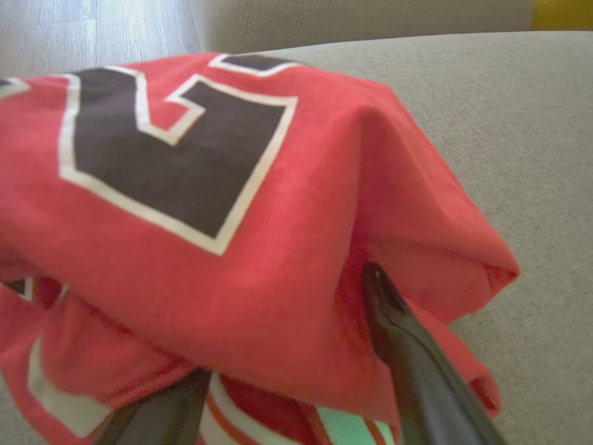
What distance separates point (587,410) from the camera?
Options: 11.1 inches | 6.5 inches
6.5 inches
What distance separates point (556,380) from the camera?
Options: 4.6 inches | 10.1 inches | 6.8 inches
6.8 inches
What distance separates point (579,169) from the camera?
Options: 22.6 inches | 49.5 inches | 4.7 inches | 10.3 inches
10.3 inches
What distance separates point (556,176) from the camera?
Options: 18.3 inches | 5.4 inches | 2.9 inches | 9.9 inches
9.9 inches
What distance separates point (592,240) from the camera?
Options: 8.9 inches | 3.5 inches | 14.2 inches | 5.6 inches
8.9 inches
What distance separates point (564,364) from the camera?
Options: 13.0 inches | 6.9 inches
6.9 inches
